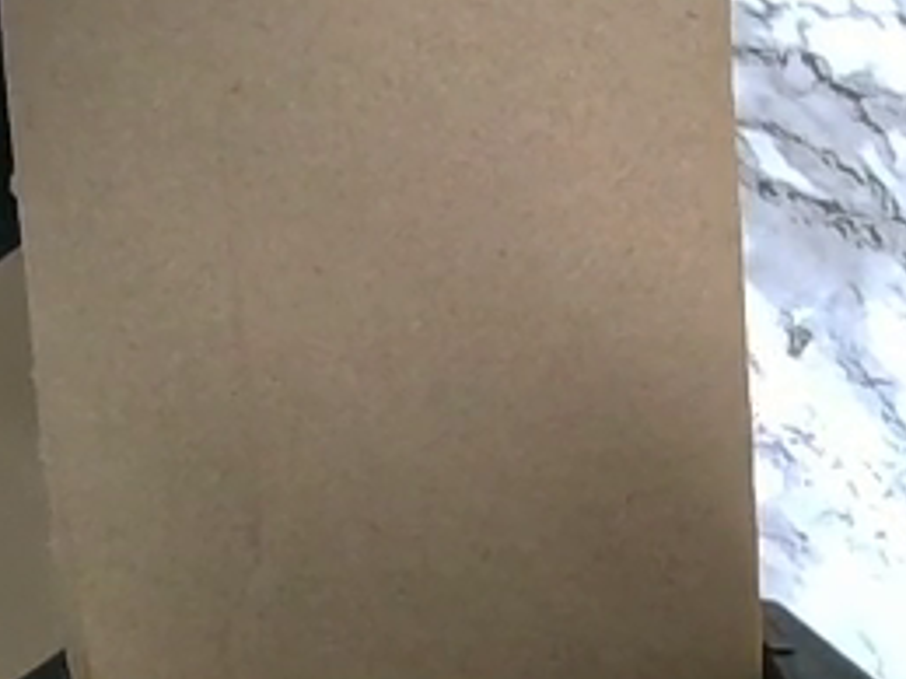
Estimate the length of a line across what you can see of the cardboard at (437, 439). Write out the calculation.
True size ≈ 5.8 cm
Edge pixels: (45, 463), (747, 421)
Size in pixels = √((747 − 45)² + (463 − 421)²) = 703 px
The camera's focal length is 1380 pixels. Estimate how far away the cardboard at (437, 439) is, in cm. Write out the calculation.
Distance = focal length × true size ÷ size in pixels = 1380 × 5.8 ÷ 703 = 11.4 cm
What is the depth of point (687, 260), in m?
0.112
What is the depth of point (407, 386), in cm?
11.2
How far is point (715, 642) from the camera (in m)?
0.115
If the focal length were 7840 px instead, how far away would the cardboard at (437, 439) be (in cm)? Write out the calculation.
Distance = focal length × true size ÷ size in pixels = 7840 × 5.8 ÷ 703 = 64.7 cm
